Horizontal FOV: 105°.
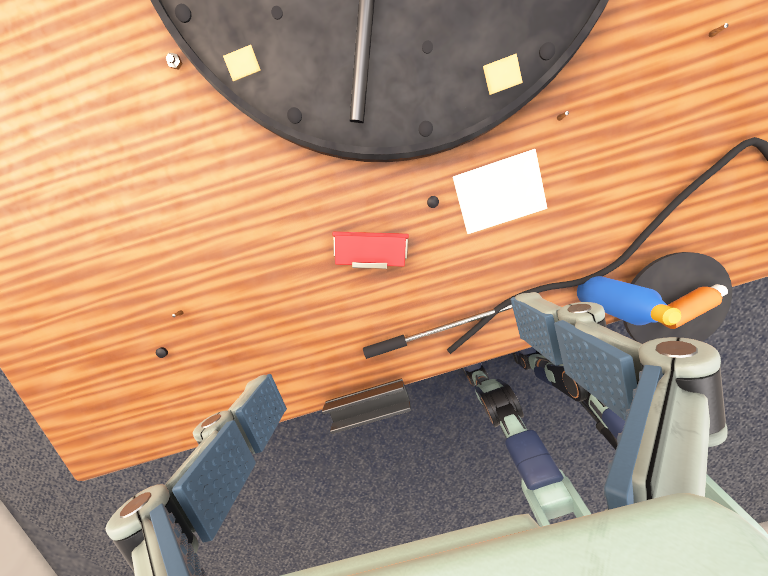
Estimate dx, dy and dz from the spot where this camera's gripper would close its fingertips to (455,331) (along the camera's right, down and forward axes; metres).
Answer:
(0.129, 0.044, 0.390)

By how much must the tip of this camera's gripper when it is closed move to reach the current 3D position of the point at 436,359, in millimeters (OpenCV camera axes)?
(95, 99, 402)

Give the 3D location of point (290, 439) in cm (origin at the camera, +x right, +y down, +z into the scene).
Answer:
(-46.4, 75.1, 146.8)

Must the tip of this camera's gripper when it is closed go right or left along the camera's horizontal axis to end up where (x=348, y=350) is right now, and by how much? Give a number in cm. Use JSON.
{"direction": "left", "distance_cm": 7.3}

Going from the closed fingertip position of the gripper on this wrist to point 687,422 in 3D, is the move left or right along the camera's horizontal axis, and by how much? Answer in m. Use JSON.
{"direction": "right", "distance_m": 0.065}

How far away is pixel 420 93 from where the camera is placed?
444 millimetres

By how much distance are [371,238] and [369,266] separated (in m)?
0.047

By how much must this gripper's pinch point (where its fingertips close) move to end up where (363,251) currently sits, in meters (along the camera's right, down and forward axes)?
(-0.040, -0.100, 0.337)

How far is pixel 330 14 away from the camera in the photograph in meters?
0.423

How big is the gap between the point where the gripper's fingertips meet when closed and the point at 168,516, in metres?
0.109

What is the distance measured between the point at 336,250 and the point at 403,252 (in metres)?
0.114

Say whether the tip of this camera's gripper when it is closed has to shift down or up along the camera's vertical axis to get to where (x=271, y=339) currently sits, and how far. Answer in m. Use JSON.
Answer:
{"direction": "down", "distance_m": 0.060}

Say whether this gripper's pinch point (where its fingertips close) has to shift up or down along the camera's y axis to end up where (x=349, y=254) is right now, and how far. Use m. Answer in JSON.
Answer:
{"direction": "up", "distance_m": 0.095}

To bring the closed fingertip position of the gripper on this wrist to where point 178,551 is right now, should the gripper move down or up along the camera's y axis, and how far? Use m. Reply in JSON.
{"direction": "down", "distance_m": 0.027}

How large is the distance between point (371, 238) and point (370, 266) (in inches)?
1.85

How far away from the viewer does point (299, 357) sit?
57.0 centimetres

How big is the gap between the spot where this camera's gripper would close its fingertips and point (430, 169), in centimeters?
41.0

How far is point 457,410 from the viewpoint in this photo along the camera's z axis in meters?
1.426

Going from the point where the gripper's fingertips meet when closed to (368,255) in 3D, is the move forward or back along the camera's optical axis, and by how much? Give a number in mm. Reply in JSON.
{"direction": "forward", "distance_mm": 338}

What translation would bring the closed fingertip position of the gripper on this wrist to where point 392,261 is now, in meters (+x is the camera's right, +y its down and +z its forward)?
(0.009, -0.083, 0.340)
